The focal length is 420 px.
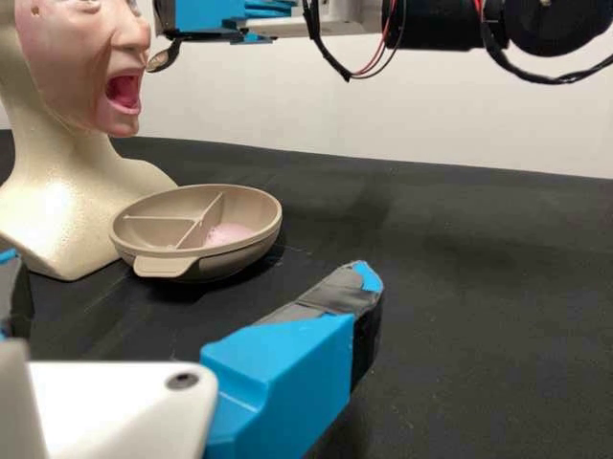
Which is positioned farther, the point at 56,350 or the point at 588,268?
the point at 588,268

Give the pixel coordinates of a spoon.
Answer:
(158,59)

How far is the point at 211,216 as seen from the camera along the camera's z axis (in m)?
0.49

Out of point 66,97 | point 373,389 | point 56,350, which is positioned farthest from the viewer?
point 66,97

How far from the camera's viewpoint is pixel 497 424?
0.28 metres

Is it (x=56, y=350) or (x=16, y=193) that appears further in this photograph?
(x=16, y=193)

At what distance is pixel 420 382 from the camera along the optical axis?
305 mm

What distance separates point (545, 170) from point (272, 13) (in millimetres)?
537

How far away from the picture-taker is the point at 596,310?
0.37 meters

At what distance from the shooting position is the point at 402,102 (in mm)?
706

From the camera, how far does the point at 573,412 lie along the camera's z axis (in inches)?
11.05

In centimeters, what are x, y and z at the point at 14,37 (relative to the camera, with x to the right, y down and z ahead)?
(-25.9, -17.1, 37.4)

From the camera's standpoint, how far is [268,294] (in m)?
0.40

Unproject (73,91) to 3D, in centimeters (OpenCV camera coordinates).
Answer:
(-21.7, -13.0, 39.4)

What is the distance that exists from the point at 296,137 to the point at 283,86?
0.09m

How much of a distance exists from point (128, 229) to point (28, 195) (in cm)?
10.3

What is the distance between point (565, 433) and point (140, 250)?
0.35 meters

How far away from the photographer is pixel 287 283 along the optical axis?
0.41 m
